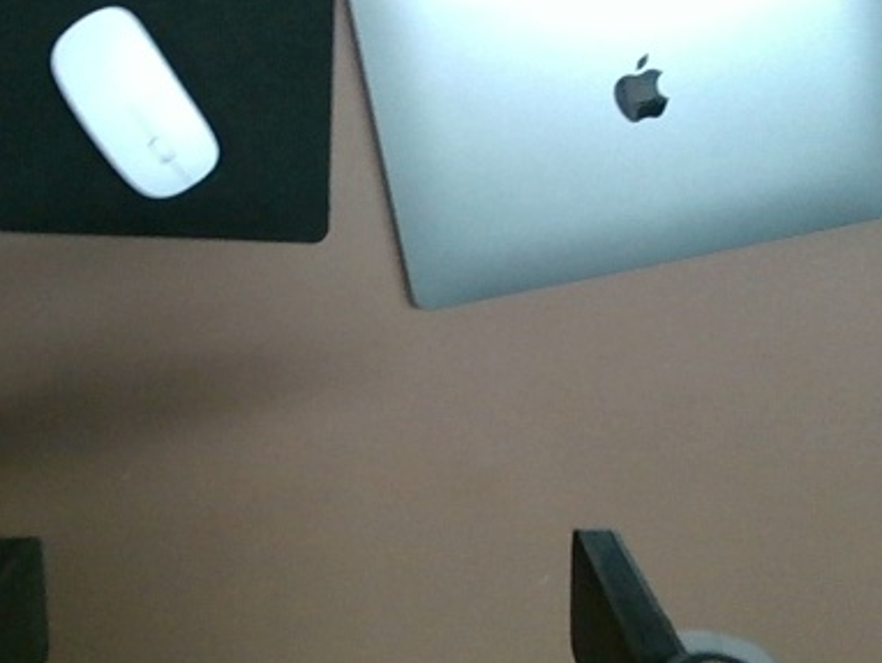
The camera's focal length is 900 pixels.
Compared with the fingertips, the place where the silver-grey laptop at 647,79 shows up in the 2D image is higher.
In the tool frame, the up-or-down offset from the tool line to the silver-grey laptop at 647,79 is 109 mm up.
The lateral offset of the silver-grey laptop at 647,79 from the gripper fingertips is 170 mm to the right.
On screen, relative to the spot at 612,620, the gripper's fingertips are higher.
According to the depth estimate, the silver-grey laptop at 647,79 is 517 mm from the camera.
